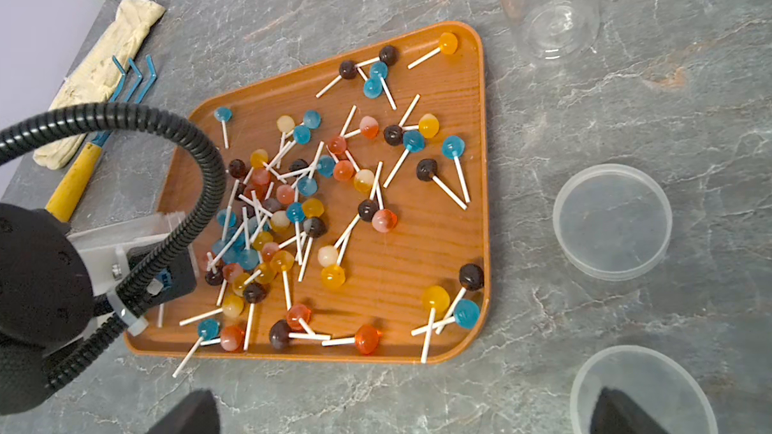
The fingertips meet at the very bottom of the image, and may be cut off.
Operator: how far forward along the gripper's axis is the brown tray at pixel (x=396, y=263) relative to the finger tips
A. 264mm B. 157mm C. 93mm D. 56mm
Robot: B
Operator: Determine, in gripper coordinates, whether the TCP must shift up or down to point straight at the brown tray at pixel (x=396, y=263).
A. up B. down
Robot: B
